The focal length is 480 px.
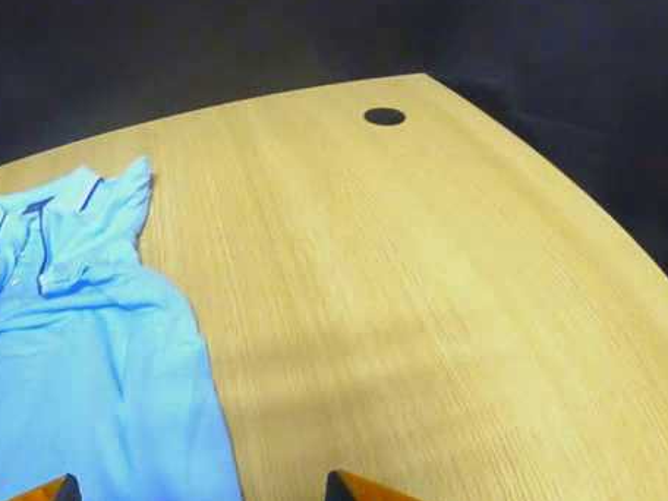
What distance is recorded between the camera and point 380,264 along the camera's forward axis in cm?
38.2

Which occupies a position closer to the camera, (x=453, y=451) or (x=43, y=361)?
(x=453, y=451)

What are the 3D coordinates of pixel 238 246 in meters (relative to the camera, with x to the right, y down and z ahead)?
(-0.084, -0.004, 0.406)

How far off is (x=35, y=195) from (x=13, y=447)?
37.2cm

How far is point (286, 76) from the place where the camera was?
645 mm

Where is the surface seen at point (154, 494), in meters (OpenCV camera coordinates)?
(-0.095, 0.161, 0.223)

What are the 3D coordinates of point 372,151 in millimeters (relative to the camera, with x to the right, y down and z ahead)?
(48, -126, 526)

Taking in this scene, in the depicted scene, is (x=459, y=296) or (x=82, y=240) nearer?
(x=459, y=296)

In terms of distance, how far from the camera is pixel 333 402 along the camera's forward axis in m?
0.285

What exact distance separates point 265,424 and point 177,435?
0.055 m

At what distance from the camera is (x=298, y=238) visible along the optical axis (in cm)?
41.2

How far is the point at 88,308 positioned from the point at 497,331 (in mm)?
318

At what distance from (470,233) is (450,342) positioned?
13.1 centimetres

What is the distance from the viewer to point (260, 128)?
58.7 centimetres

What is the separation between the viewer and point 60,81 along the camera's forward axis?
509mm

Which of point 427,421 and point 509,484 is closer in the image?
point 509,484

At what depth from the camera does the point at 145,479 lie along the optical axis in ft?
0.754

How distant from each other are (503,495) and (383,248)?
23.9 cm

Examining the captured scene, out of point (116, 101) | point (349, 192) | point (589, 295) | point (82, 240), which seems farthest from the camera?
point (116, 101)

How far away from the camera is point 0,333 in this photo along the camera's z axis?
318 mm

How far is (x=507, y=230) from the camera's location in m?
0.411

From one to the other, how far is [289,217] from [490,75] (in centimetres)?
46.0

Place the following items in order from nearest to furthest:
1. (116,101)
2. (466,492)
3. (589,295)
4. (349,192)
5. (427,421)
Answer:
(466,492) < (427,421) < (589,295) < (349,192) < (116,101)
